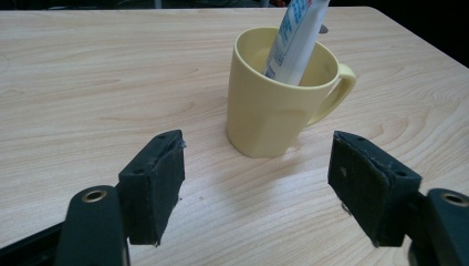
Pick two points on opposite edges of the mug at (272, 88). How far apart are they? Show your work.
Real span ≈ 9.2 cm
Endpoints: (233, 49), (309, 125)
Apparent span = sqrt((309 - 233)^2 + (125 - 49)^2) = 107 px
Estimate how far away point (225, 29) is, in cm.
40.4
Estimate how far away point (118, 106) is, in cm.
25.8
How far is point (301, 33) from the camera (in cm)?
14.9
